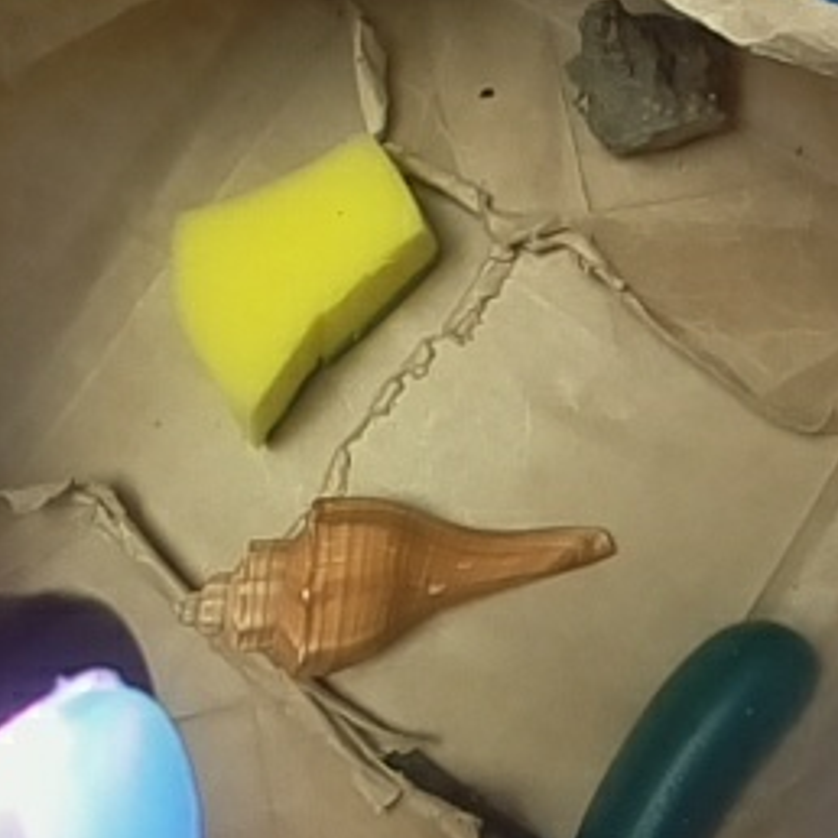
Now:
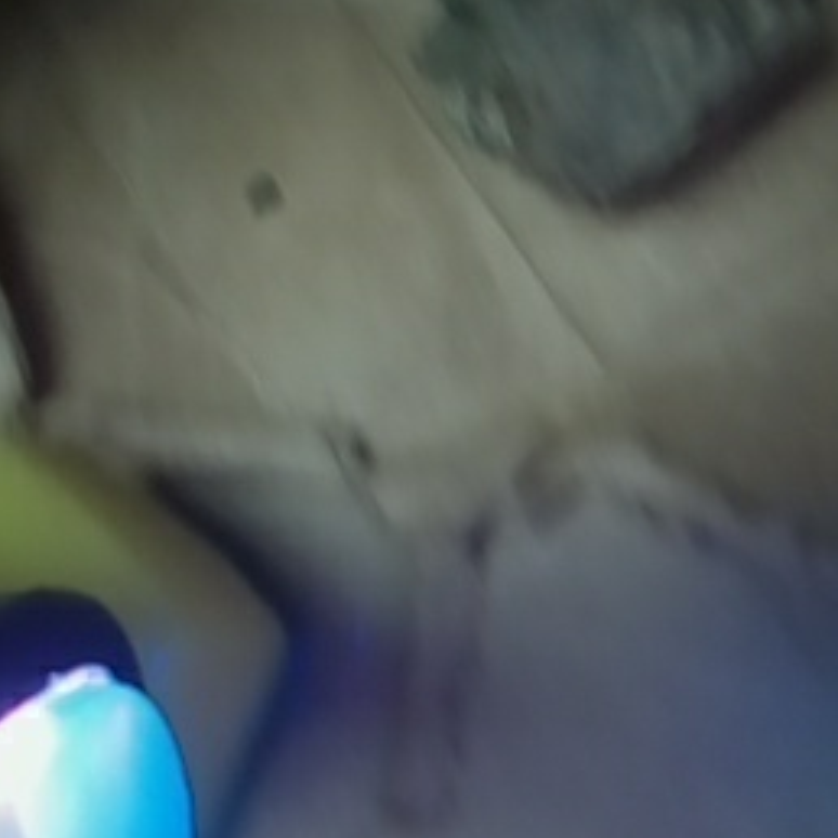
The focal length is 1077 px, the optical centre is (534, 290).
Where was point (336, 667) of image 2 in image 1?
[448, 275]
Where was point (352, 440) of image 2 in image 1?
[487, 197]
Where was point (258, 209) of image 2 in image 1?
[482, 98]
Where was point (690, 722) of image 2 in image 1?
[564, 344]
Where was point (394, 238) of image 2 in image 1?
[530, 130]
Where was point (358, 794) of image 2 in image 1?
[439, 321]
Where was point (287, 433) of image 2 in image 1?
[463, 186]
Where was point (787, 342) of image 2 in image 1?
[660, 229]
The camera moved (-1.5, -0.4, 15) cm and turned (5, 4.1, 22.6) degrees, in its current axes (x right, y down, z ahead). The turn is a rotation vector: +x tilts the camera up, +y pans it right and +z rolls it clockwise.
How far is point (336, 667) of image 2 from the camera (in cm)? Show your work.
In image 1: (448, 275)
Lens distortion: small
With the camera's turn undone = (448, 275) rotated by (-5, -4.1, -22.6) degrees = (391, 417)
Parallax in y = 417 - 667 = -250 px
Pixels from centre = 417 - 290 = 127 px
Depth = (focal length · move down - pixels from centre · move ahead) / parallax = (1077 · (-0.4) - 127 · 15) / (-250) = (-430.8 - 1905) / (-250) = -2335.8 / (-250) = 9.3 cm
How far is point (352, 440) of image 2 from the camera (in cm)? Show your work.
In image 1: (487, 197)
Lens distortion: small
With the camera's turn undone = (487, 197) rotated by (-5, -4.1, -22.6) degrees = (398, 329)
Parallax in y = 329 - 440 = -111 px
Pixels from centre = 329 - 290 = 39 px
Depth = (focal length · move down - pixels from centre · move ahead) / parallax = (1077 · (-0.4) - 39 · 15) / (-111) = (-430.8 - 585) / (-111) = -1015.8 / (-111) = 9.2 cm
